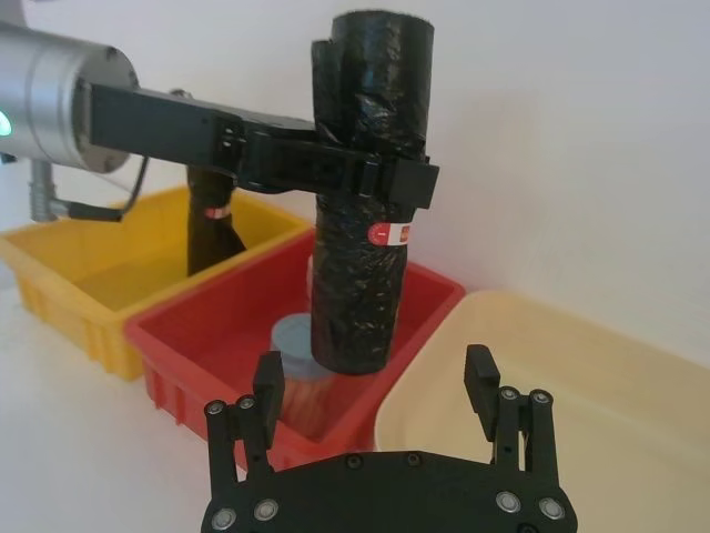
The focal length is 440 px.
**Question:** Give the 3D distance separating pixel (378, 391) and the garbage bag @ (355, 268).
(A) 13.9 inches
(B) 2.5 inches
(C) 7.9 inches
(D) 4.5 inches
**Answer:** D

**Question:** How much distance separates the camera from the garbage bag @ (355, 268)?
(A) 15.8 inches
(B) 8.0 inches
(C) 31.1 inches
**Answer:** B

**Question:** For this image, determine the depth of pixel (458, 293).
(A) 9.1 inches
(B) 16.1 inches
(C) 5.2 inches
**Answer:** B

